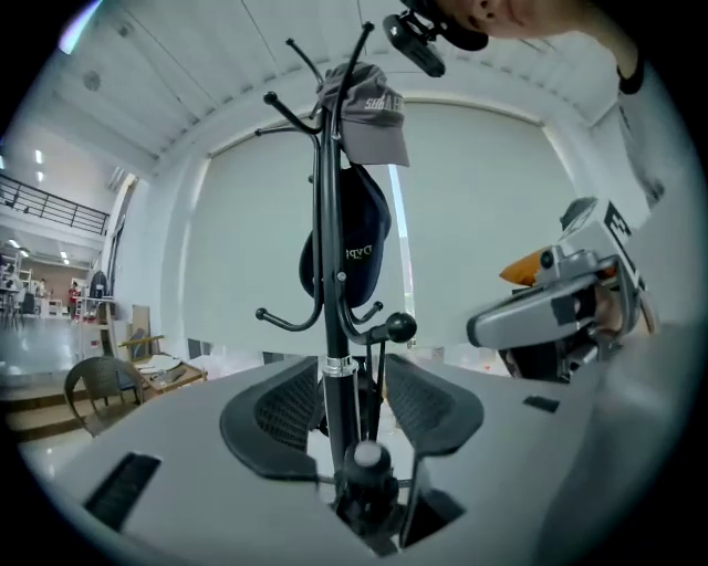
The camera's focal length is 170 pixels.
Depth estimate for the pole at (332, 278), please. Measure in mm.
215 mm

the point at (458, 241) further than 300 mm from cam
Yes

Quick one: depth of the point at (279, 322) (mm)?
245 mm

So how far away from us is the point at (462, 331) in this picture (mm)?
736 mm

